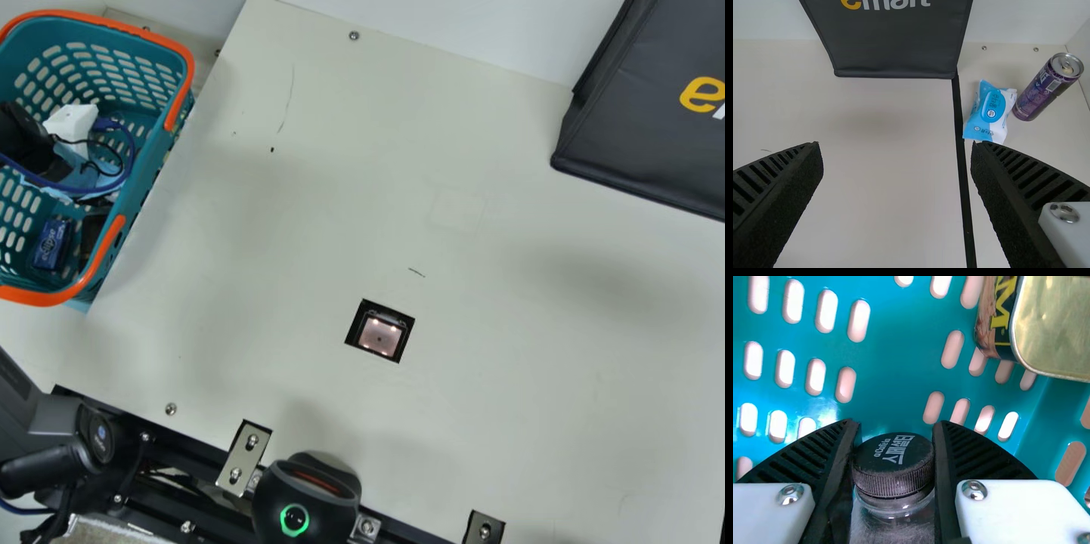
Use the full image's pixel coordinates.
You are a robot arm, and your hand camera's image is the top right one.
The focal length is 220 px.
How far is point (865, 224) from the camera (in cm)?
39.6
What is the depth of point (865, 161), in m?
0.447
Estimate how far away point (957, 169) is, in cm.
44.3
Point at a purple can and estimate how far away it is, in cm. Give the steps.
Pixel: (1046, 88)
Edges: (1016, 116), (1076, 56)
Size in pixels = sqrt((1076 - 1016)^2 + (116 - 56)^2) = 85 px
Actual size: about 15.9 cm
Distance from the camera = focal length * actual size / size in pixels = 220 * 15.9 / 85 = 41.2 cm
